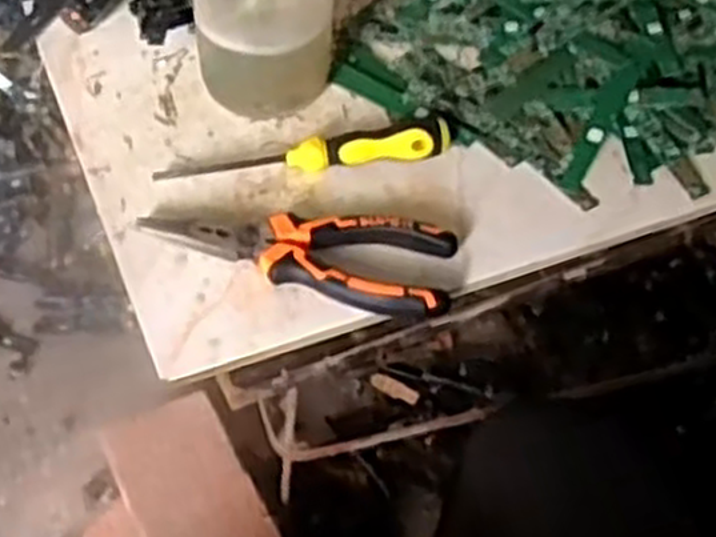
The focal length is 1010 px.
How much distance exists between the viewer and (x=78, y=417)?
918 millimetres

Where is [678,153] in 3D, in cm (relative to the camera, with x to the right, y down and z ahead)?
(16.4, -6.0, 56.5)

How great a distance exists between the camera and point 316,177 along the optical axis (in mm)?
543

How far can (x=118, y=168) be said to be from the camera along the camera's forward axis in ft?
1.749

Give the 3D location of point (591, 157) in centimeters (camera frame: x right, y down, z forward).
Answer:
(11.8, -5.7, 55.7)

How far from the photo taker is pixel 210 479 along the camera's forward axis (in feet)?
2.620

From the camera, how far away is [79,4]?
59.0 centimetres

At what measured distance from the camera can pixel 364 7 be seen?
62.1 cm

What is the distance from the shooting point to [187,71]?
581mm

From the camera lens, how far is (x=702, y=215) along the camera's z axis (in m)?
0.554

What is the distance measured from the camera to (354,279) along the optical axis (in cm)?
48.8
